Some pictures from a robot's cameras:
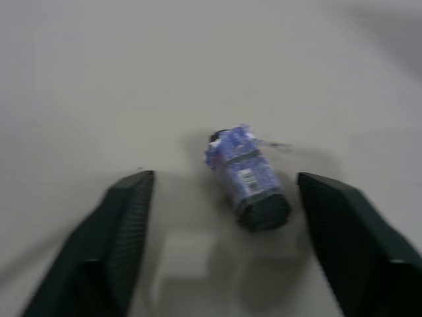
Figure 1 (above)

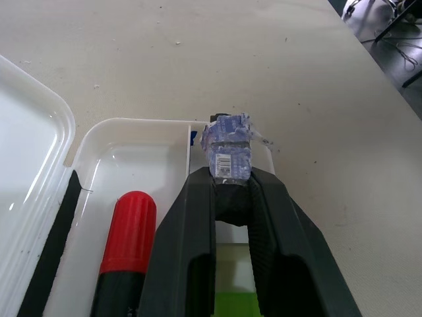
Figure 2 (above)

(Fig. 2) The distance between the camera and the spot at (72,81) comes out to 169 mm.
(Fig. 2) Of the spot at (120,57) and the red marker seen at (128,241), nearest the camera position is the red marker seen at (128,241).
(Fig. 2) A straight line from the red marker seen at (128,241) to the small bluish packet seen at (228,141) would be 50 mm long.
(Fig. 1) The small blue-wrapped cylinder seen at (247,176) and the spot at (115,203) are 44 mm apart.
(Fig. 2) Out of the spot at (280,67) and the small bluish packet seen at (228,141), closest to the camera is the small bluish packet seen at (228,141).
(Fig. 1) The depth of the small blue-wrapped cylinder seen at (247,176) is 91 mm.
